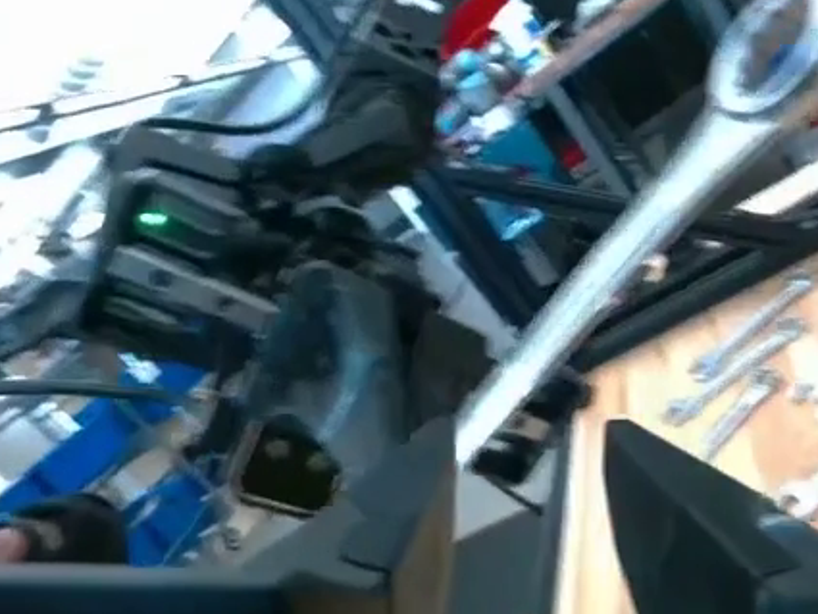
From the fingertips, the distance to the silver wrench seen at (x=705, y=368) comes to 16.2 inches.
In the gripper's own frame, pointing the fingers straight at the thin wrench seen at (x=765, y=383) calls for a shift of 7.4 inches right and 5.0 inches down.
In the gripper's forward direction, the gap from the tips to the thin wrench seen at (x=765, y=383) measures 11.4 inches.
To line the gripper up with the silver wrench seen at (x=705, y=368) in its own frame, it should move 6.6 inches right and 5.6 inches down.
